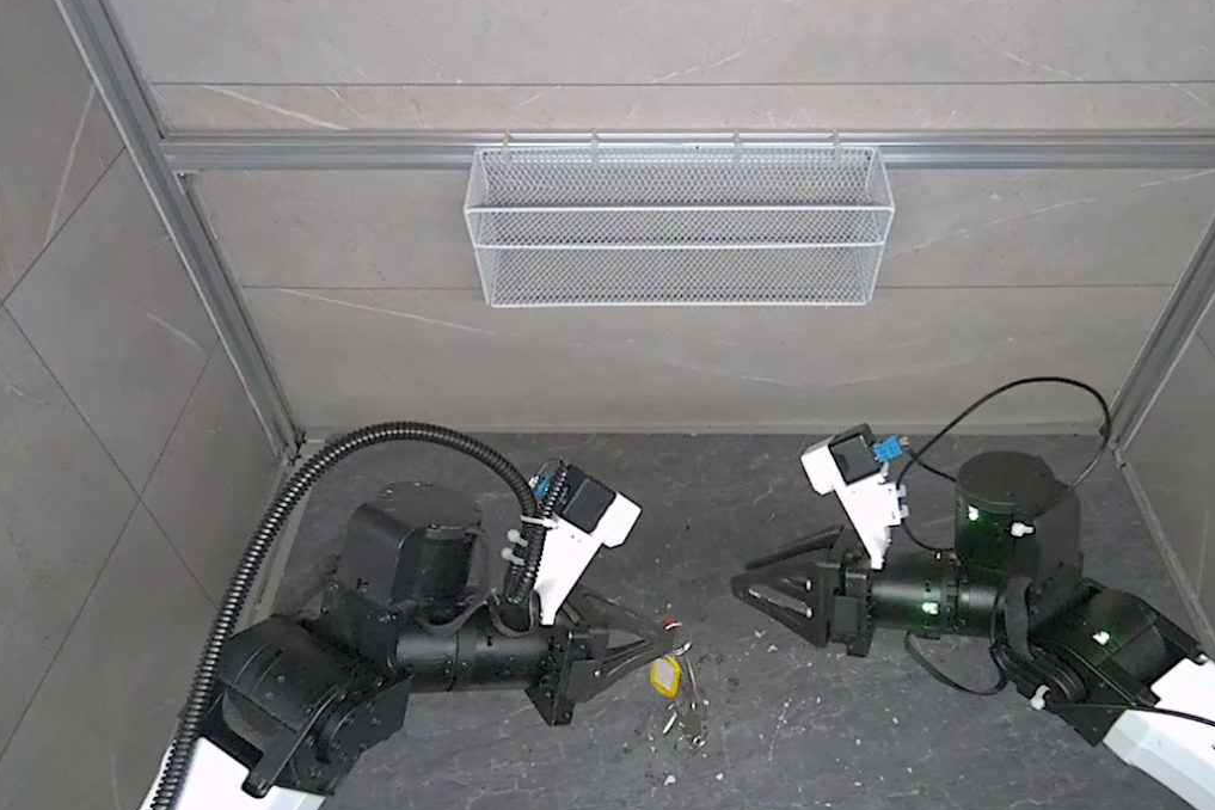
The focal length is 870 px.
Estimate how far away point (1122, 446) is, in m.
1.270
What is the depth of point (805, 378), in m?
1.201
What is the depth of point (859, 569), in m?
0.566
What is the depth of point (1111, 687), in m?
0.488
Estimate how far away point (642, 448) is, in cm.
121.2
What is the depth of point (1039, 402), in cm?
123.7
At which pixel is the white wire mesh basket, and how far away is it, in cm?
(732, 237), 90.0 cm
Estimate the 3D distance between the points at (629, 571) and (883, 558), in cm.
52.6
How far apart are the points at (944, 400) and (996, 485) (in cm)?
75.3
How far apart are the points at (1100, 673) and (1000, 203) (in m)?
0.685
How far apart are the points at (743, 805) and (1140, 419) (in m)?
0.799
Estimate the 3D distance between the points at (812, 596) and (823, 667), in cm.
42.4
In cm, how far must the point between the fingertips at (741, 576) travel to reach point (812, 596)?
6.8
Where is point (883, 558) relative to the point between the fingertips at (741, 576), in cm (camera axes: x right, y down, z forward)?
9.3, -1.7, -5.5
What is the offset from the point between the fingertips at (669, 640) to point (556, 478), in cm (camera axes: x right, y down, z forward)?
-6.7, -10.8, -8.8
